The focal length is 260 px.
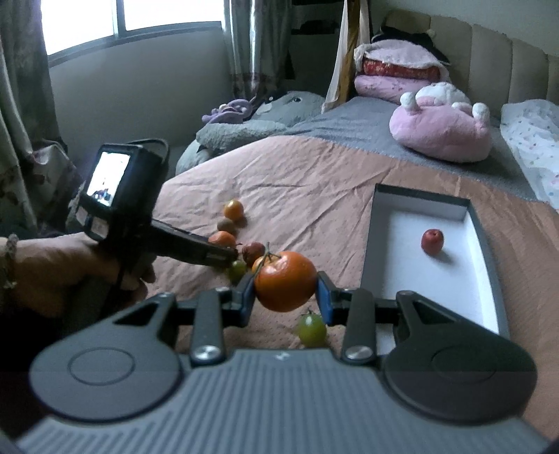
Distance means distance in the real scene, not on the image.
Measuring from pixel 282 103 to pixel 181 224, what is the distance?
1.181 meters

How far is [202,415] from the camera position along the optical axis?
0.035 metres

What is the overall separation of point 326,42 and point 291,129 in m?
1.292

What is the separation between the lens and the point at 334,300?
9.5 cm

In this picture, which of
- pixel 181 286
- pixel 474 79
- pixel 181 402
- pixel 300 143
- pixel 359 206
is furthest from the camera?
pixel 474 79

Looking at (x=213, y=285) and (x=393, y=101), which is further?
(x=393, y=101)

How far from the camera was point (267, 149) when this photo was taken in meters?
0.611

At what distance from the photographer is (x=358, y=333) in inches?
2.55

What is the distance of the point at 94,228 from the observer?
0.174 meters

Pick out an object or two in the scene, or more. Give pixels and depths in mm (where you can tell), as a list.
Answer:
- red apple (432, 241): 315 mm
- grey box (487, 241)
- green fruit (310, 330): 235 mm
- pink plush (440, 134): 537 mm

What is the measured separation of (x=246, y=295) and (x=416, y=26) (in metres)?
2.075

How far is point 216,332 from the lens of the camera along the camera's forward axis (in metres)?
0.066

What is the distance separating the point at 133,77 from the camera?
1.011 m

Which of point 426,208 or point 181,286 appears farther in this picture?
point 426,208

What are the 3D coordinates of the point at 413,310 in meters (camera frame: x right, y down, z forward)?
(0.042, 0.031, 0.073)

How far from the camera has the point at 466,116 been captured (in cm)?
53.6

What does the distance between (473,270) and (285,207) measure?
321 mm

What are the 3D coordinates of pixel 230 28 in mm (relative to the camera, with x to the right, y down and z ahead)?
(-333, -1148, 1281)
